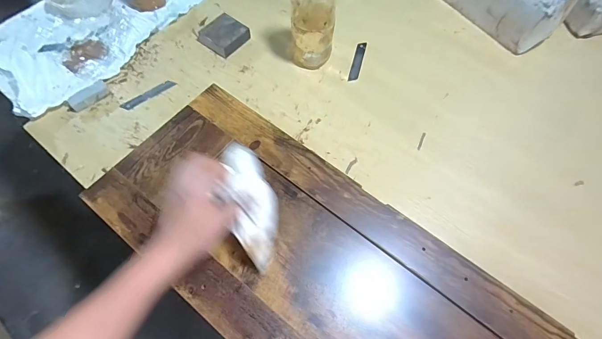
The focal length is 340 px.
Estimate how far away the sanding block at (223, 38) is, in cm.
65.3
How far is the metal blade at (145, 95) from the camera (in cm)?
60.6
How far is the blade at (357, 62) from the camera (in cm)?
64.5
